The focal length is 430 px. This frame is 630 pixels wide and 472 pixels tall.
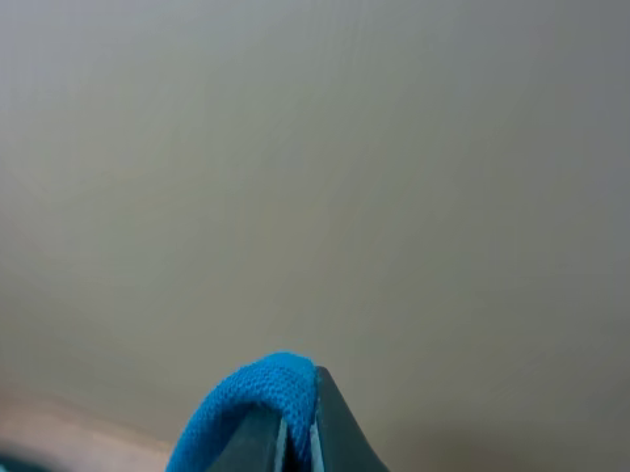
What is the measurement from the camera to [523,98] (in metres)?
0.285

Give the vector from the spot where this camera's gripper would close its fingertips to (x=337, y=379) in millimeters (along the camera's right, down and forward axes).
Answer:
(26, 111, 334)

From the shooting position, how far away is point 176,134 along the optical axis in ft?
1.172

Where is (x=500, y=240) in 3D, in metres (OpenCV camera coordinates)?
(0.142, 0.003, 0.329)

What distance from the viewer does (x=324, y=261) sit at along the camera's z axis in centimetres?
37.5

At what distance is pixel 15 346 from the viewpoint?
1.754 feet

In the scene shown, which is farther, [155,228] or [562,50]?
[155,228]

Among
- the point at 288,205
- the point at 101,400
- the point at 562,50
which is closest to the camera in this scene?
the point at 562,50

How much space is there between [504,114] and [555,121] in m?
0.033

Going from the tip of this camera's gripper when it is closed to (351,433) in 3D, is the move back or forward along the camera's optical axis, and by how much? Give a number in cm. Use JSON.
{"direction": "back", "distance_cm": 3.0}

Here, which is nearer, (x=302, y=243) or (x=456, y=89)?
(x=456, y=89)

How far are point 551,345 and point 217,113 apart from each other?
0.336m

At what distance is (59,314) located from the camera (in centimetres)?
48.8

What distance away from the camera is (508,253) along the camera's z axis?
33.2cm

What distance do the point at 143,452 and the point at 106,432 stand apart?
0.195 feet

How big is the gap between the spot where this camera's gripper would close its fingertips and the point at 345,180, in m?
0.257

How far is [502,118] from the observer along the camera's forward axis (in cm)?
29.2

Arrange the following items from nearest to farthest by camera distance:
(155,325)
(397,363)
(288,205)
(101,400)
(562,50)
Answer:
(562,50) < (288,205) < (397,363) < (155,325) < (101,400)

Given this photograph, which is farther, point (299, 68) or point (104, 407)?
point (104, 407)

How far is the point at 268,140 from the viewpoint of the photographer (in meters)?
0.340

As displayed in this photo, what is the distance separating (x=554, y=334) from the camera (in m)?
0.353

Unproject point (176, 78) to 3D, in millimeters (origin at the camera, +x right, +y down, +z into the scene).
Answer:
(-111, -127, 337)

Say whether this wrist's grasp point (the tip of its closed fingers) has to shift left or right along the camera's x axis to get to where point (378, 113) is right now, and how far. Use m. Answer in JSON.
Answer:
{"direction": "right", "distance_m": 0.050}

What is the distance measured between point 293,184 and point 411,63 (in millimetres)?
127

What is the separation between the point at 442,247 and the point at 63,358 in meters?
0.476

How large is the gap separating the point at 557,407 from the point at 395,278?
0.190 meters

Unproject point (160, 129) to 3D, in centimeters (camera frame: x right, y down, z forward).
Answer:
(-13.2, -9.1, 35.9)
